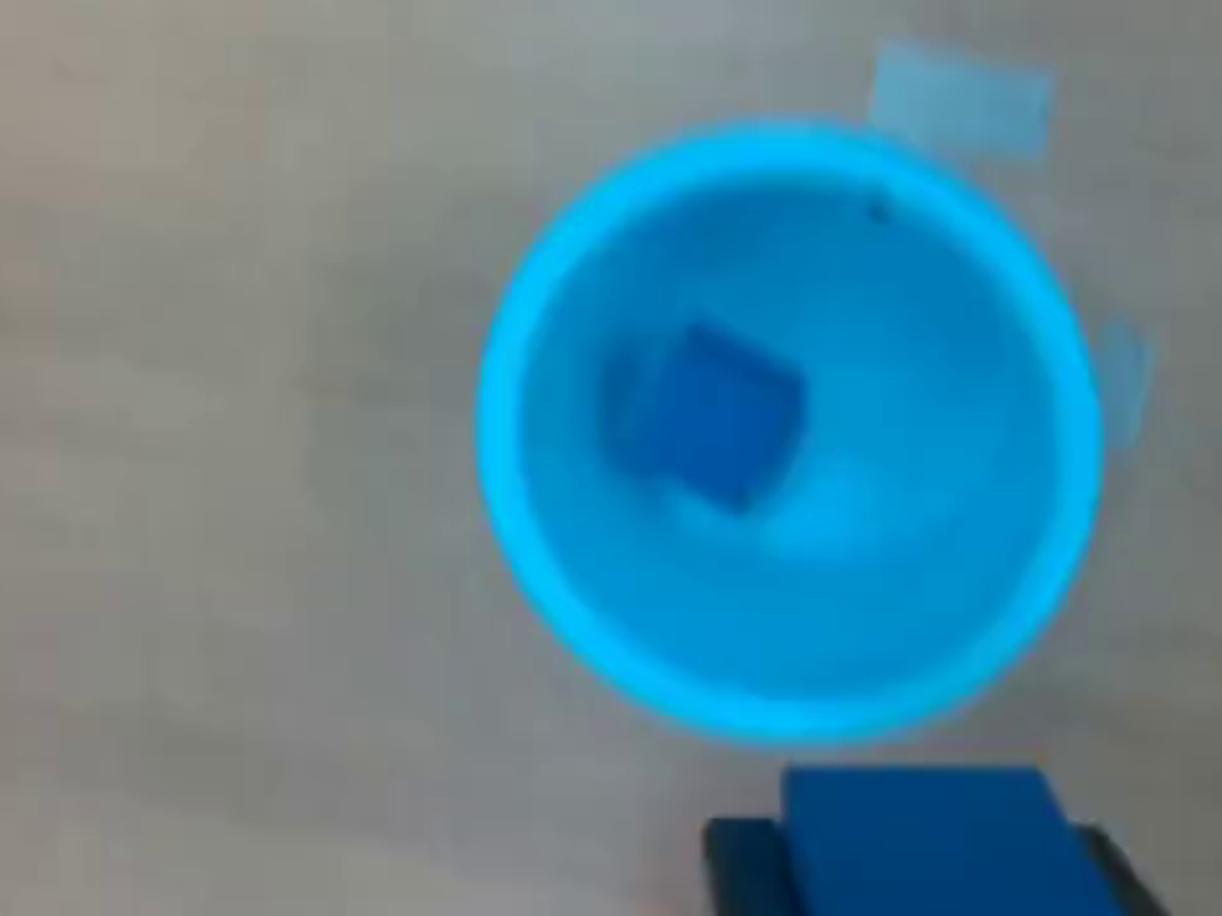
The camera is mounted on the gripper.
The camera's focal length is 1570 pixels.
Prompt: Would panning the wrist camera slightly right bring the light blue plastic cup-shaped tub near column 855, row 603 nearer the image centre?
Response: yes

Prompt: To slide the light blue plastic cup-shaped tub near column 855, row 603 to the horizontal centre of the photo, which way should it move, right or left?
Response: left

